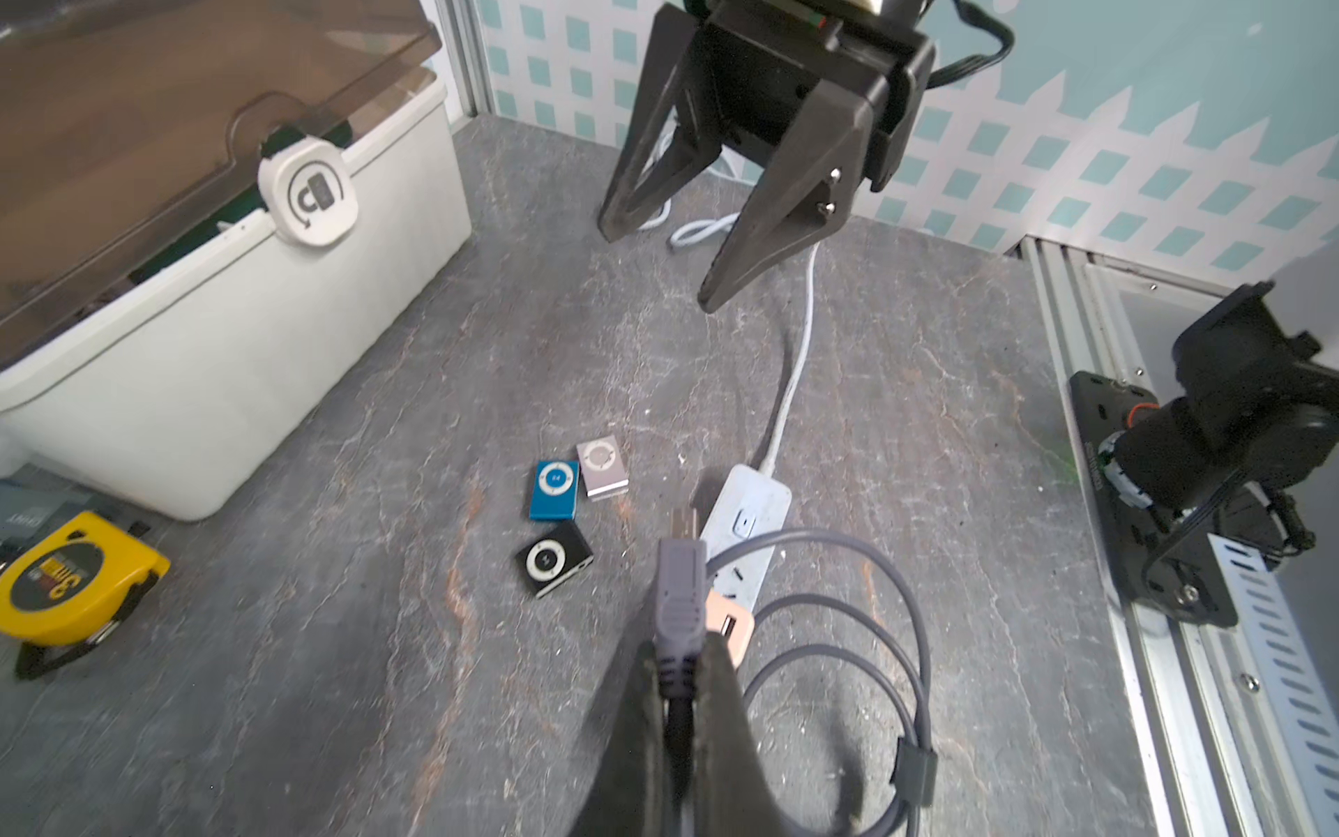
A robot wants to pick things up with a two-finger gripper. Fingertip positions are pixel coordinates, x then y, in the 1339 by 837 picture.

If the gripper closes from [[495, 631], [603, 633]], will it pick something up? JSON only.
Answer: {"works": false, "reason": "misses"}

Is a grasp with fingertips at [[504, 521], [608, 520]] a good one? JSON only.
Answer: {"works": true}

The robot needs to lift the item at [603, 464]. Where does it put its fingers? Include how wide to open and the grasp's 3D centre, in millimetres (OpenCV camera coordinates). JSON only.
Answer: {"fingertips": [[517, 508], [610, 516]], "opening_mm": 62, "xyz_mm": [-75, 67, 314]}

